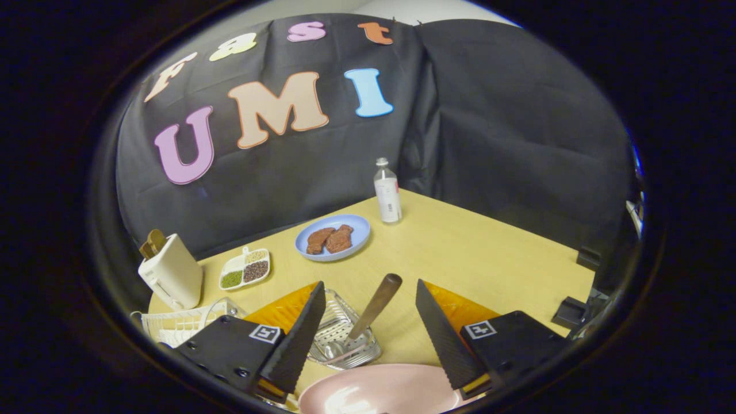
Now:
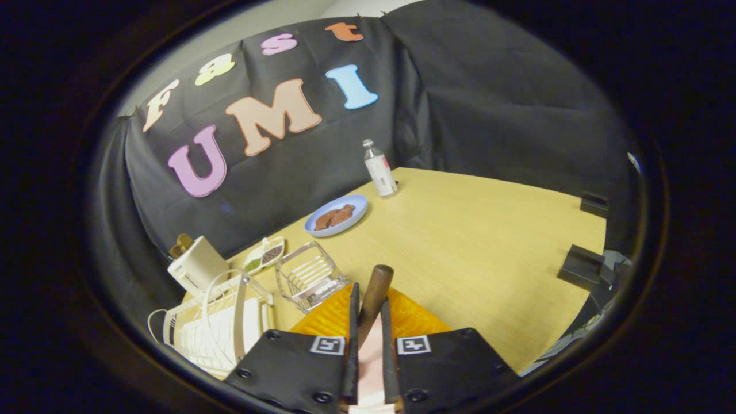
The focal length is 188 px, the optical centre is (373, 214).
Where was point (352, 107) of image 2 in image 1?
[364, 115]
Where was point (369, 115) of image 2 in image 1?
[379, 127]
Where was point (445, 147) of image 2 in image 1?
[445, 172]
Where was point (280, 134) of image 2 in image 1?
[281, 130]
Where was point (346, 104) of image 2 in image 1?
[358, 110]
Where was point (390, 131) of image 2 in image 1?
[397, 148]
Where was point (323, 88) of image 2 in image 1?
[338, 88]
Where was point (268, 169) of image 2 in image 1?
[259, 166]
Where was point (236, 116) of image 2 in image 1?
[238, 101]
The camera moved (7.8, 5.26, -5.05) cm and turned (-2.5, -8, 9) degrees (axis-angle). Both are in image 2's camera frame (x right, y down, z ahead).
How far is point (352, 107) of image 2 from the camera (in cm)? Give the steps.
In image 1: (364, 115)
Lens distortion: too large to triangulate
Estimated depth ≈ 76.7 cm
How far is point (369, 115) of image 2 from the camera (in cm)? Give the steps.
In image 1: (379, 127)
Lens distortion: too large to triangulate
Estimated depth ≈ 80.5 cm
